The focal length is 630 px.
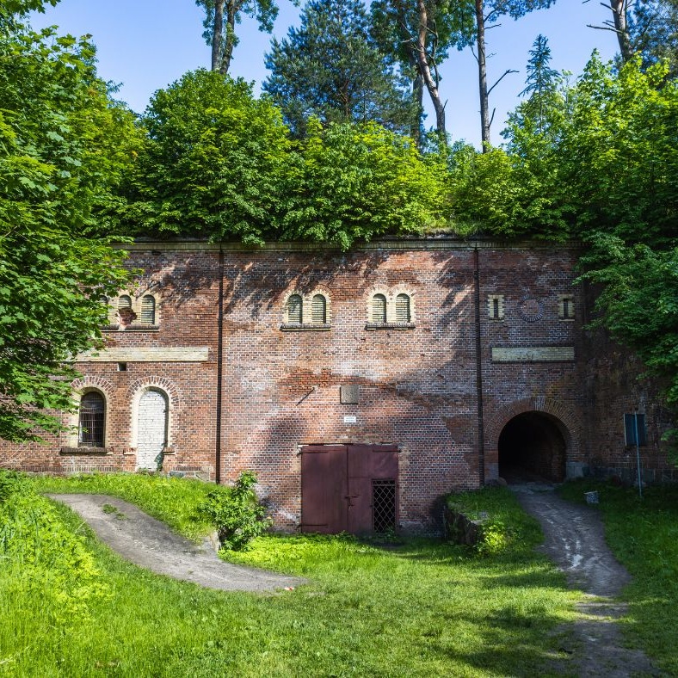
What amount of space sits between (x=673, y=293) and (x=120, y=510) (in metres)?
12.2

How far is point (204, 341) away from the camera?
56.4 ft

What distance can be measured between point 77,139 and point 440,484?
11.7m

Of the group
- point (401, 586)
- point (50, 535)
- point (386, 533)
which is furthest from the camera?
point (386, 533)

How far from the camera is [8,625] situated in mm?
6043

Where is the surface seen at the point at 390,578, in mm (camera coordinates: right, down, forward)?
(887, 4150, 10945)

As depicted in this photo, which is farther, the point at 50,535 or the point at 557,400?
the point at 557,400

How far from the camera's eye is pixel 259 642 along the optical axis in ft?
22.2

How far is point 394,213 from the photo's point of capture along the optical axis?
56.1 ft

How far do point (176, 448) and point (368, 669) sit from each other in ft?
38.0

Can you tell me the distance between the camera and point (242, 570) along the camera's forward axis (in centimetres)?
1176

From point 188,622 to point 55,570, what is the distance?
1.78 meters

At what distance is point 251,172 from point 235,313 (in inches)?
151

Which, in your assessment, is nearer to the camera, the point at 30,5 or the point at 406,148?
the point at 30,5

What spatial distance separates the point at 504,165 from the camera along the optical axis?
18.0 metres

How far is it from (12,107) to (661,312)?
41.7ft

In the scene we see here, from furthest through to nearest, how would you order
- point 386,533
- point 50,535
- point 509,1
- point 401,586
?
1. point 509,1
2. point 386,533
3. point 401,586
4. point 50,535

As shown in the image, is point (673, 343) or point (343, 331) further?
point (343, 331)

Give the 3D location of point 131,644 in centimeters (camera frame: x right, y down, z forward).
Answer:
(-207, 305, 630)

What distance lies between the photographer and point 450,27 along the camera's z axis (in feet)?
100

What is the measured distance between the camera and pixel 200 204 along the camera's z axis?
56.5ft

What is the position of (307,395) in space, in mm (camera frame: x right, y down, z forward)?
(-846, 1519, 17031)

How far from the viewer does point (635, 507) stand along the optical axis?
43.7ft
